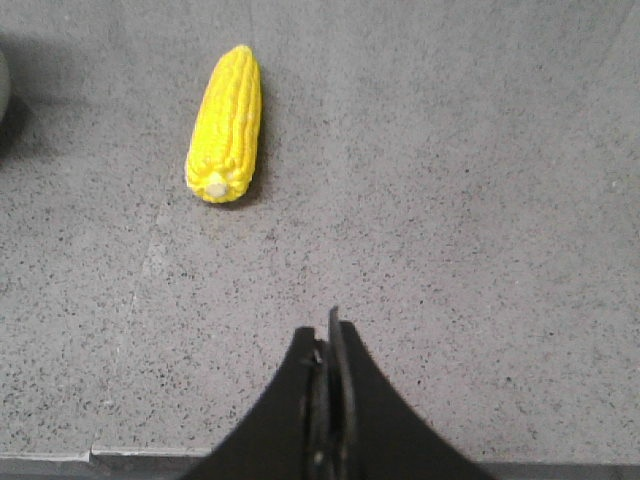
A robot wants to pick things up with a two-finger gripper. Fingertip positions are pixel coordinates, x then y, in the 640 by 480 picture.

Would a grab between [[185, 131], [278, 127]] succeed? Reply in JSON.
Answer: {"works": true}

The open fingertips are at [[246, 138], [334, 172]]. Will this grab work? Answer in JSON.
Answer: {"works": false, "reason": "finger_hits_object"}

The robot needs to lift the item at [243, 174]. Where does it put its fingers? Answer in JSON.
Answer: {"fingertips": [[194, 119], [274, 123]]}

